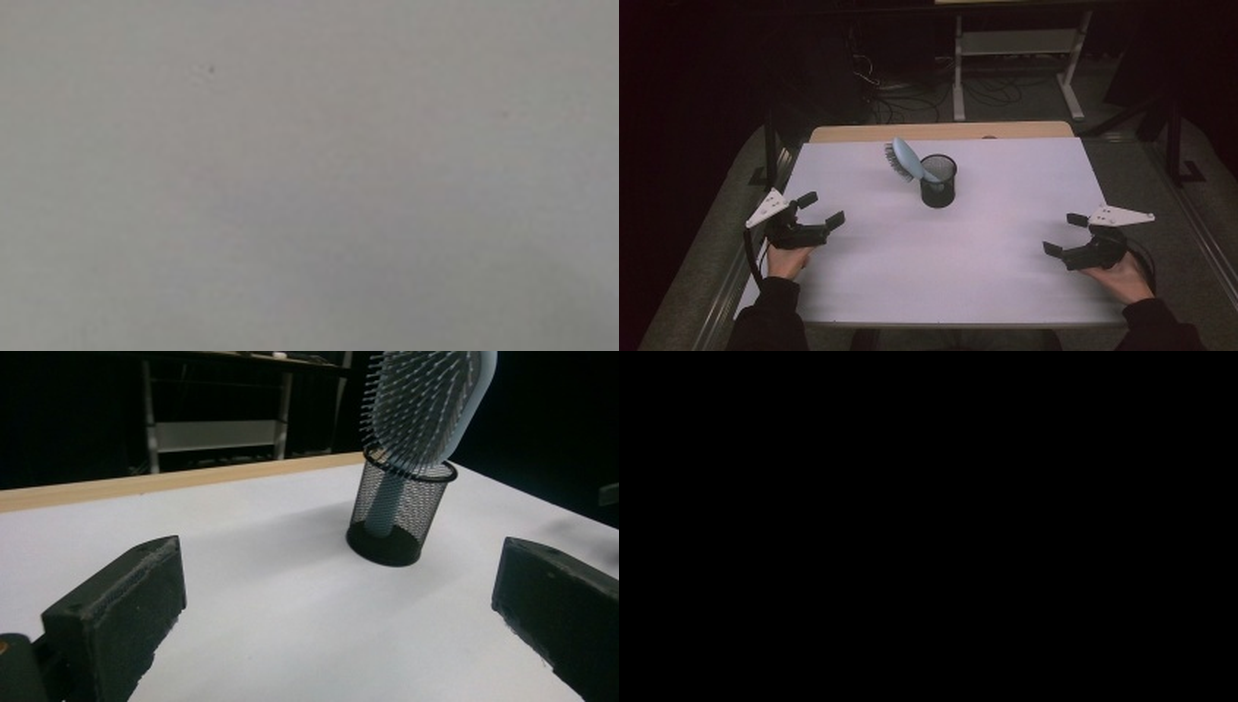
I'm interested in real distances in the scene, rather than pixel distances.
range pixel (392, 276) to pixel (291, 66): 79 mm
pixel (609, 305) / pixel (55, 327) distance: 121 mm
pixel (609, 305) observed depth: 174 mm
d(pixel (527, 189), pixel (411, 146)): 31 mm
pixel (291, 66) range from camera: 233 mm
distant one of pixel (527, 189), pixel (1, 34): pixel (1, 34)
